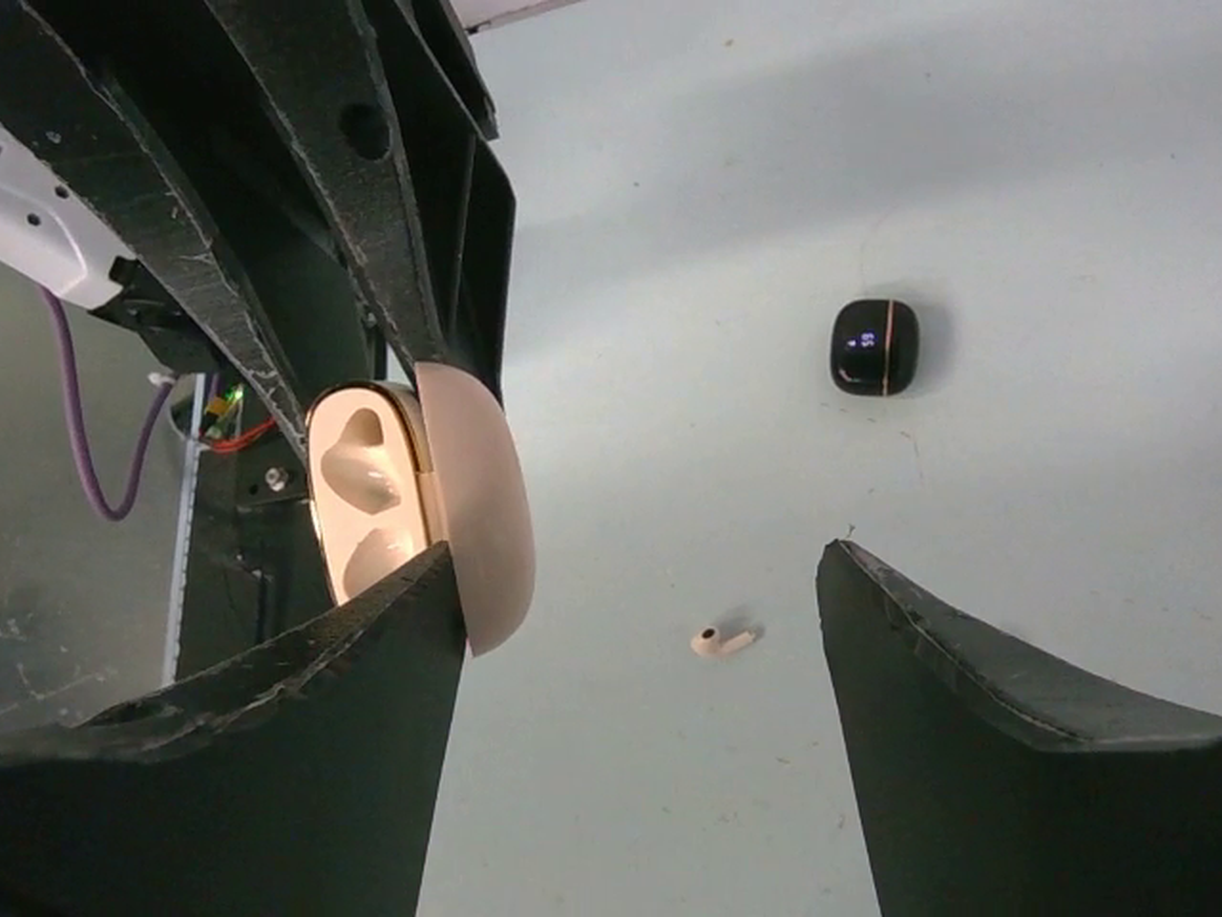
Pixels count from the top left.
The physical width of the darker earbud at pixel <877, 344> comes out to 4.5 centimetres.
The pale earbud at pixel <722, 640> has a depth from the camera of 42.3 centimetres.
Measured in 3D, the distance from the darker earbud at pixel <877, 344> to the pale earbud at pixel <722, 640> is 17.2 centimetres.
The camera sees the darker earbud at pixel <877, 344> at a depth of 42.3 centimetres.
